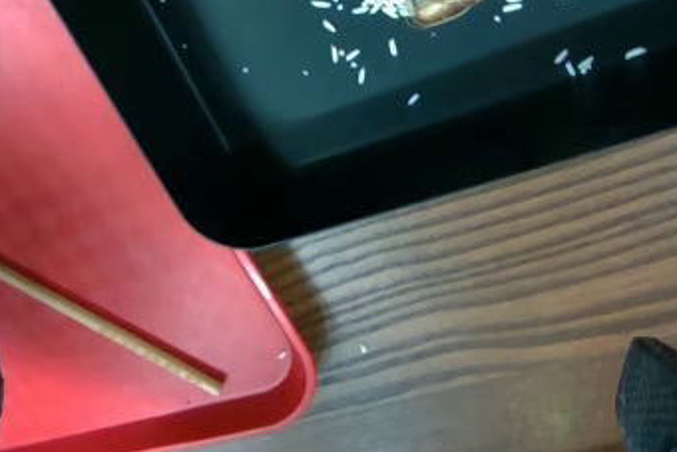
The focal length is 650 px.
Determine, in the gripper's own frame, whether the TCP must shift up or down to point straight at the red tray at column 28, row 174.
Down.
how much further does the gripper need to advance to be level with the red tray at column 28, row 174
197 millimeters.
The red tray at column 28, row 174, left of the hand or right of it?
Left.
